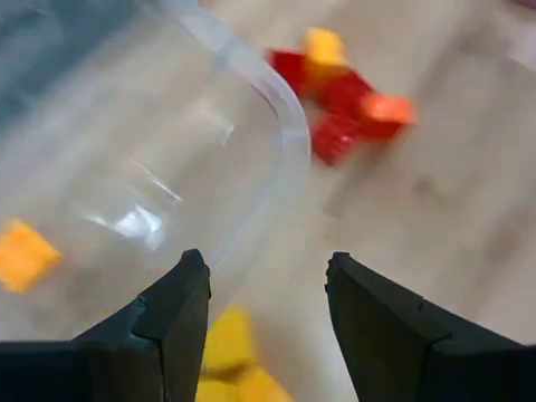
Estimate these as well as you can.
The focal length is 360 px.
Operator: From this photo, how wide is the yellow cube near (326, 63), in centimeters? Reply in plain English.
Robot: A gripper closing on the yellow cube near (326, 63) needs an opening of about 3.0 cm.
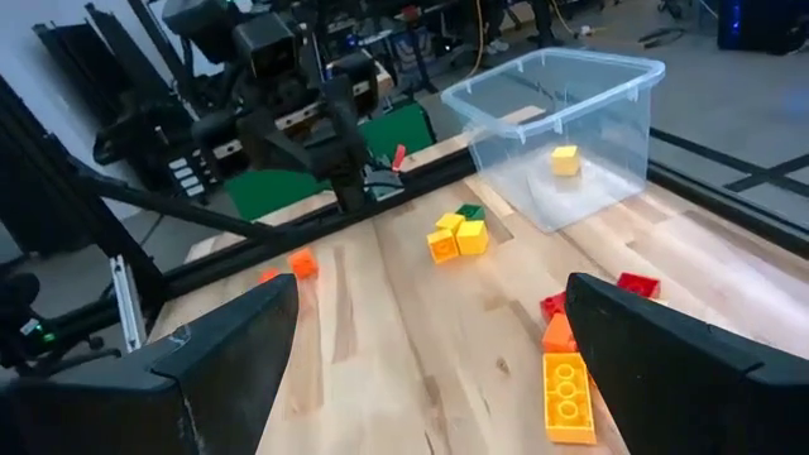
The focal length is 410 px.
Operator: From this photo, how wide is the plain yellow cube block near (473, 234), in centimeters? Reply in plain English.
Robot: A gripper closing on the plain yellow cube block near (473, 234) needs an opening of about 3.7 cm.
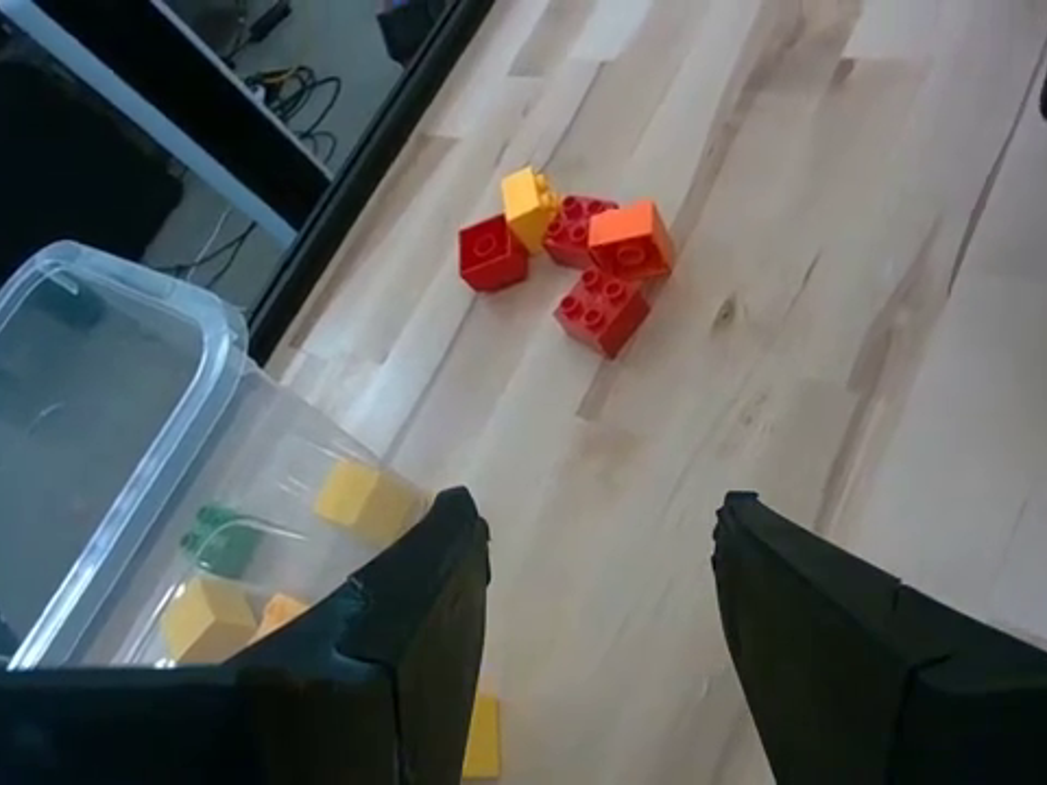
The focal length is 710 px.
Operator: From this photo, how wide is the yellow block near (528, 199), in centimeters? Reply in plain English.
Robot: A gripper closing on the yellow block near (528, 199) needs an opening of about 2.8 cm.
